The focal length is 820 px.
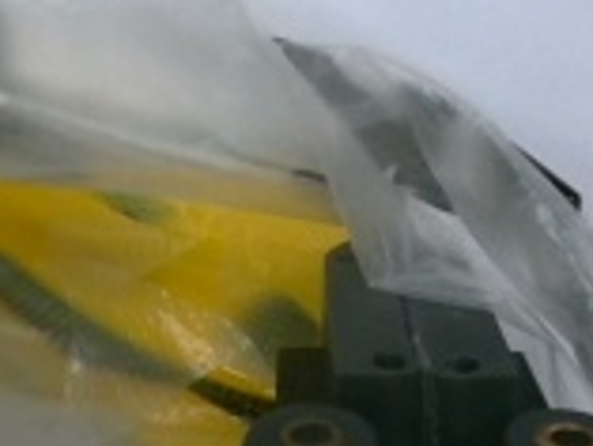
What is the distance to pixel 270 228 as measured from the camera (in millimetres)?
134

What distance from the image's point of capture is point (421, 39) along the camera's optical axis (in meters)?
0.131

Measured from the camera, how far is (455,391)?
0.269ft

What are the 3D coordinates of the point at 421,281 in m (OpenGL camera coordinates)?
(0.017, -0.008, -0.111)

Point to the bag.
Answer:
[88,183]

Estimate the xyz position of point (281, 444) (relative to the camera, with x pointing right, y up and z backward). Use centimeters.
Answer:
(-0.1, -1.9, -7.1)

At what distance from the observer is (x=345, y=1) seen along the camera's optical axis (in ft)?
0.449

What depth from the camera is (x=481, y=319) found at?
0.093 meters

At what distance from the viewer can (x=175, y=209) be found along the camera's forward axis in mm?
141

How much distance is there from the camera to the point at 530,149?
0.118m

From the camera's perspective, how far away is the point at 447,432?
8.2cm
